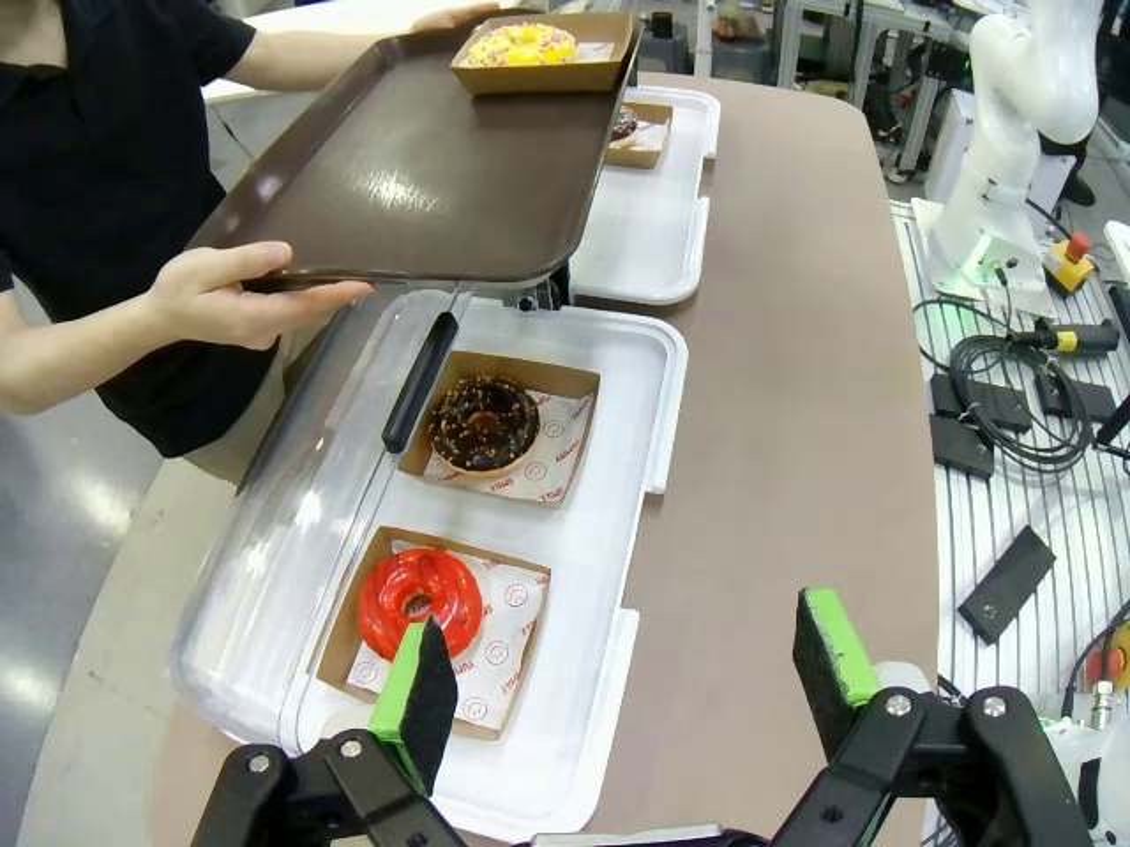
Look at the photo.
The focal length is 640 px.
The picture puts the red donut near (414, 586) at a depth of 0.451 m.
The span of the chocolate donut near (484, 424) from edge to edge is 0.090 m.
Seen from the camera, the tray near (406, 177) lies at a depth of 0.442 m.
